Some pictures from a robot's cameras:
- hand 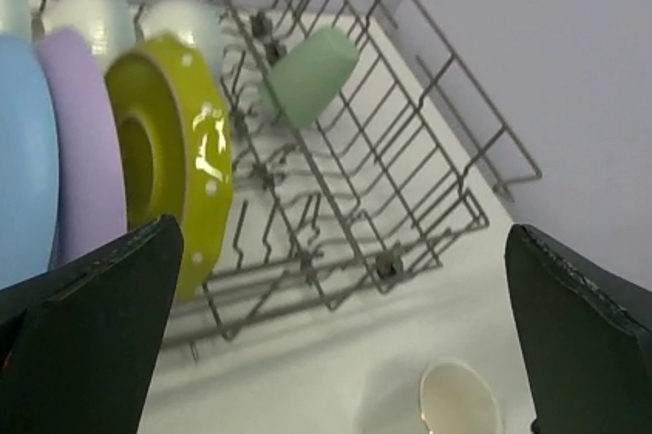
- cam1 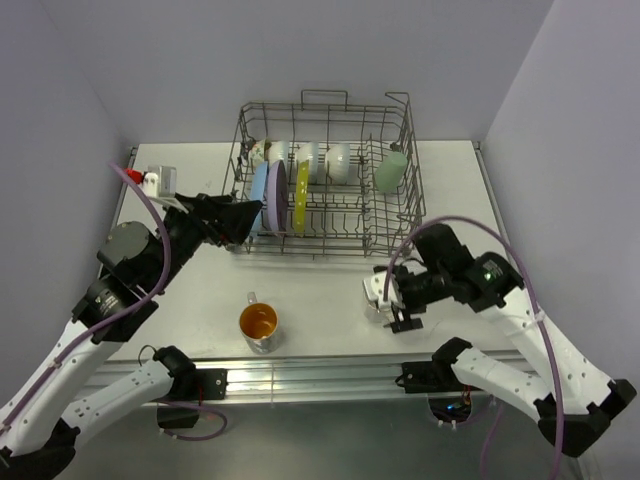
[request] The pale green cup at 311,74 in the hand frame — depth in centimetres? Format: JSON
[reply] {"estimate_cm": 65.1}
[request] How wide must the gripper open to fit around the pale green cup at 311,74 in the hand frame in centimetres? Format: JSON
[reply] {"estimate_cm": 7.1}
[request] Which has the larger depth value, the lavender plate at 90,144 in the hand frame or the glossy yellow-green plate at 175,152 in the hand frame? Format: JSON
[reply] {"estimate": "glossy yellow-green plate"}
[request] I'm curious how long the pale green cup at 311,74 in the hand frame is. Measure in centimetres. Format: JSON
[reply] {"estimate_cm": 10.6}
